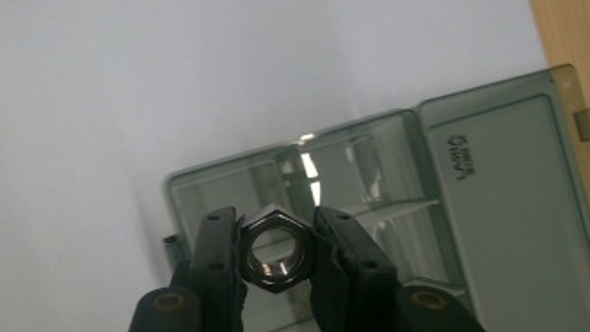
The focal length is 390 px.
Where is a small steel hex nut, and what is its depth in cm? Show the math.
Pixel: (276, 272)
Endpoints: (274, 292), (278, 208)
Apparent size = sqrt((278 - 274)**2 + (292 - 208)**2) = 84 px
Actual size ~ 1.9 cm
Distance from the camera = focal length * actual size / apparent size = 390 * 1.9 / 84 = 8.8 cm
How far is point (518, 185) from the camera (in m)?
0.236
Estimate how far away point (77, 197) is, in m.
0.204
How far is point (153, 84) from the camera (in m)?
0.211
